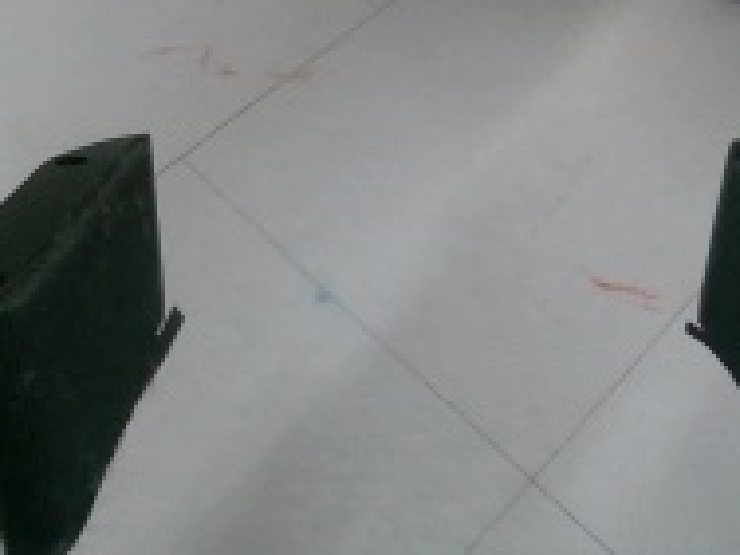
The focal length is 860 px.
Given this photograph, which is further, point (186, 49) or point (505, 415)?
point (186, 49)

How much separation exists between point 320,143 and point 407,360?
50 millimetres

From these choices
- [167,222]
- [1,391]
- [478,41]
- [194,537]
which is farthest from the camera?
[478,41]

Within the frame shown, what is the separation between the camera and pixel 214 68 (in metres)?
0.184

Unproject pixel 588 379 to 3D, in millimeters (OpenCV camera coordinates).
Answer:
(39, 18, 153)

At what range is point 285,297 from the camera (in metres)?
0.159

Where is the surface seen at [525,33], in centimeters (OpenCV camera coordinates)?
(3.5, -5.5, 19.1)

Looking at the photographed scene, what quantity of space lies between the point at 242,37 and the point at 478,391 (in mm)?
94

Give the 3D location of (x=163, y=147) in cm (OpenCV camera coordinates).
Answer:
(-4.2, -2.6, 17.4)

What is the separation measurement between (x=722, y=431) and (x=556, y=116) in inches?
2.85

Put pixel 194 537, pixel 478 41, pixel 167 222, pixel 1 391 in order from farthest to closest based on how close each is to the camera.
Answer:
pixel 478 41 > pixel 167 222 > pixel 194 537 > pixel 1 391

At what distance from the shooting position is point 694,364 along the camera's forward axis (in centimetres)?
15.5

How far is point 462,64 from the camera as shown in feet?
0.611

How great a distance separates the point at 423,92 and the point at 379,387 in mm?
67

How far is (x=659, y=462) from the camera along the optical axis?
0.146 metres

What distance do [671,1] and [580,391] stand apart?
10.0 centimetres

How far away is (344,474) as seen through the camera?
5.67 inches

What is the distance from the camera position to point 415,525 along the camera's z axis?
0.461 ft

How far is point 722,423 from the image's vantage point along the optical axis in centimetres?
15.0

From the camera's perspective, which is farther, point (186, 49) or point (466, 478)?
point (186, 49)

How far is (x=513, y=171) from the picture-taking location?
6.85 inches

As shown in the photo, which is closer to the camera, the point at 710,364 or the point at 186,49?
the point at 710,364

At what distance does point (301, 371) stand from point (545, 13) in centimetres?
10.2
